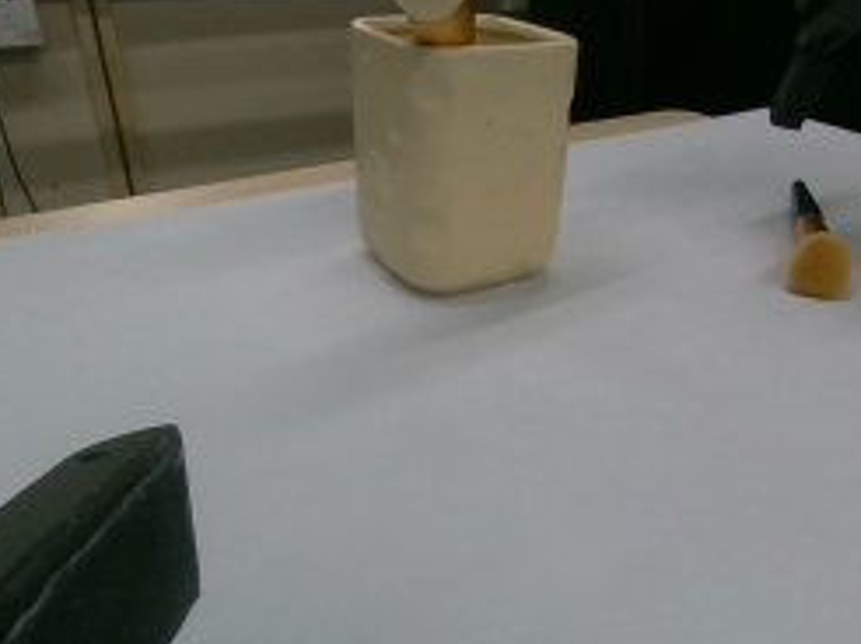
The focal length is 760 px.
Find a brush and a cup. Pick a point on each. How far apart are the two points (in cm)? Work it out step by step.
Brush: pixel (817, 253), depth: about 37.0 cm
Cup: pixel (463, 148), depth: about 31.3 cm
Gap across the image: about 17.5 cm
Depth gap = 37.0 - 31.3 = 5.7 cm
Distance = sqrt(gap across the image^2 + depth gap^2) = sqrt(17.5^2 + 5.7^2) = 18.4 cm
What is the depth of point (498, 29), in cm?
36.0
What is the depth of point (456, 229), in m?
0.33
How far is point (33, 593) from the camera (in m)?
0.06
